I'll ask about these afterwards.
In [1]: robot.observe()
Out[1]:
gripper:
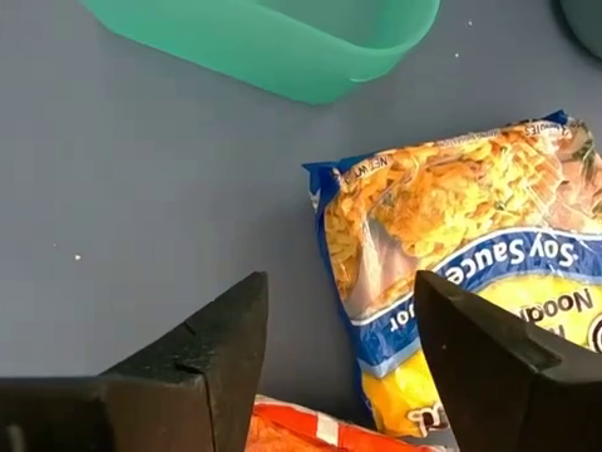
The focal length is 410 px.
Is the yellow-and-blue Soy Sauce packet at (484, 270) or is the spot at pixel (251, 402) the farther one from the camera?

yellow-and-blue Soy Sauce packet at (484, 270)

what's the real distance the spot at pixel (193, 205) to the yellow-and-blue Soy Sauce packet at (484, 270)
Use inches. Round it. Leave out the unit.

4

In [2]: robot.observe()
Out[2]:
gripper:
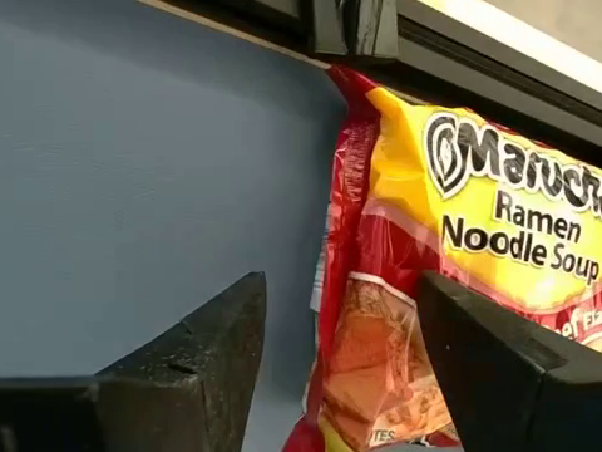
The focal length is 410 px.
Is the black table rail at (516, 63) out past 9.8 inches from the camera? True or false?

False.

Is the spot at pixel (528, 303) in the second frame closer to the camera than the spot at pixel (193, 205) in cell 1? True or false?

True.

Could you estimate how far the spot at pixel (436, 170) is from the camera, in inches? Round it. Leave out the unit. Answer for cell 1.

6

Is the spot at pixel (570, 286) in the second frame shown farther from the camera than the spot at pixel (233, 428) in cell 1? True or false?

True.

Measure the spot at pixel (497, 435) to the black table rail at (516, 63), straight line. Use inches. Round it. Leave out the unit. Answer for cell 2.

5

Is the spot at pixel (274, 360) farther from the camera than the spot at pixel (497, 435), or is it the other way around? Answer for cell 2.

spot at pixel (274, 360)

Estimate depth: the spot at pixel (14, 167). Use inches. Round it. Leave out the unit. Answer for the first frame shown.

6

